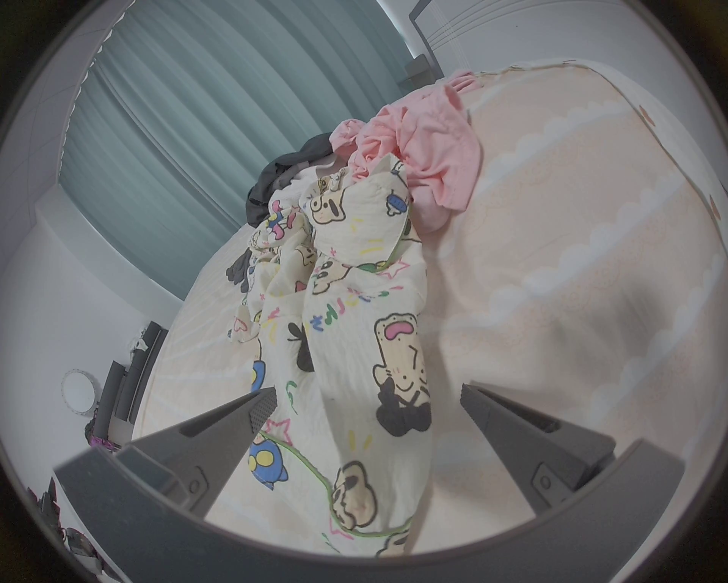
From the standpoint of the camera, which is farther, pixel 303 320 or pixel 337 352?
pixel 303 320

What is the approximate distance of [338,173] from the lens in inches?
10.10

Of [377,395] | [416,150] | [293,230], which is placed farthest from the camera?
[293,230]

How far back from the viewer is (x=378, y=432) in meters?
0.08

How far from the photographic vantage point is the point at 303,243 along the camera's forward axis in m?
0.22

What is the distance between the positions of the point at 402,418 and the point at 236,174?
165.5 cm

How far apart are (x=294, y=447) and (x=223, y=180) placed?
1692 mm

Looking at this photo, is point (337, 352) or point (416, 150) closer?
point (337, 352)

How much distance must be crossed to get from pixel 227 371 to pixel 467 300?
0.31 m

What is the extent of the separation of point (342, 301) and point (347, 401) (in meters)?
0.06

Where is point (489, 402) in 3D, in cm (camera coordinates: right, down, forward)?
(5.0, 4.4, 6.3)

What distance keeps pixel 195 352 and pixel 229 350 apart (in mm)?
218

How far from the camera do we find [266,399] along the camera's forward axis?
80mm

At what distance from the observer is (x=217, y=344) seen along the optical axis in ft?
1.01

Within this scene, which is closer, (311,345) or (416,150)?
(311,345)

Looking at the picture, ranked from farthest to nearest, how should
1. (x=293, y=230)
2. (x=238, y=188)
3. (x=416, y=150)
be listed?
(x=238, y=188)
(x=293, y=230)
(x=416, y=150)

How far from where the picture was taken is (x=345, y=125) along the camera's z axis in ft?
0.95

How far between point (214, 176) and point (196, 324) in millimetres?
1255

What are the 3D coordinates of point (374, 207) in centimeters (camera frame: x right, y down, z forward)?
(0.8, -6.4, 14.2)

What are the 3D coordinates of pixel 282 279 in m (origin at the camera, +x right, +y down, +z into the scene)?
(-0.072, -0.010, 0.167)

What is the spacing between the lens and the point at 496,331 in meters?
0.10

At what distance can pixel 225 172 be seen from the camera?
109.4 centimetres

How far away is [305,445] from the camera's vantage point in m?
0.11
